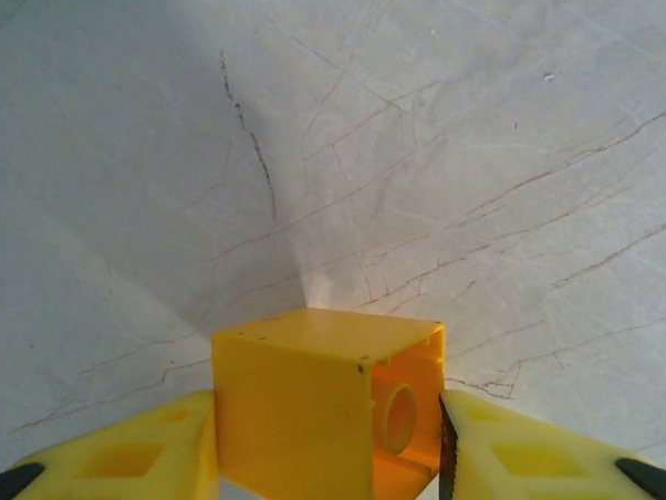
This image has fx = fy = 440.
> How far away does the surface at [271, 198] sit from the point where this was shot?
Approximately 11.4 centimetres
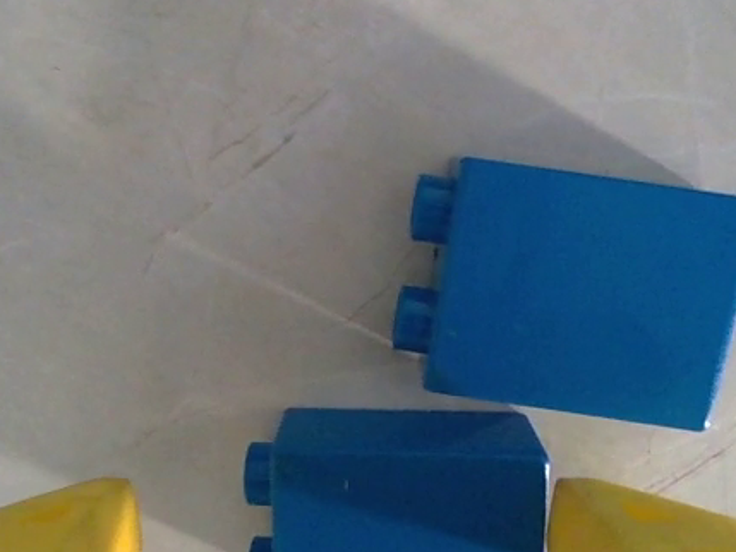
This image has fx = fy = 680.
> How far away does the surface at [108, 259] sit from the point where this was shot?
Approximately 10.4 centimetres
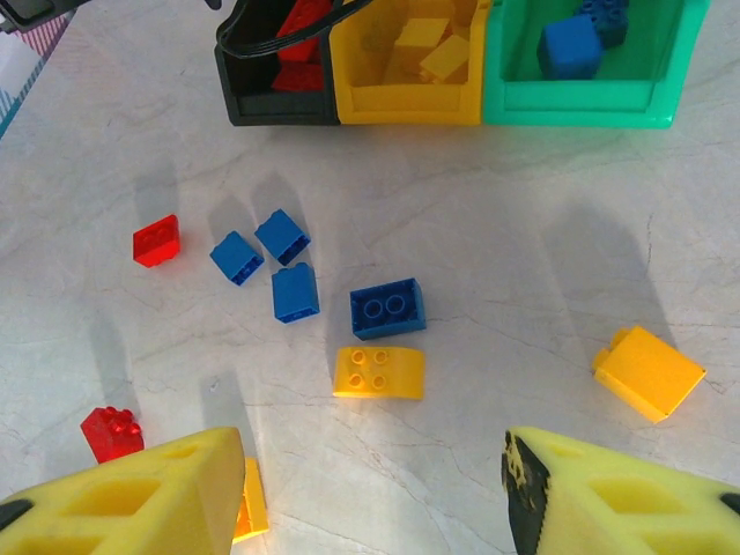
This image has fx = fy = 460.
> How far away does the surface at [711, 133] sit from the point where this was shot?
Approximately 30.1 centimetres
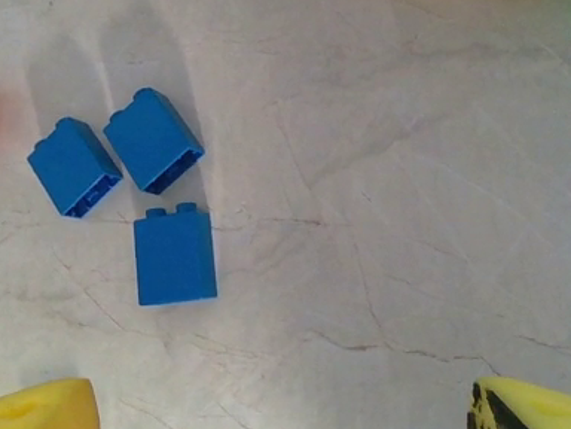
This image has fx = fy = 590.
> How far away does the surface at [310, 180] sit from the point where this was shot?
Approximately 25.3 centimetres
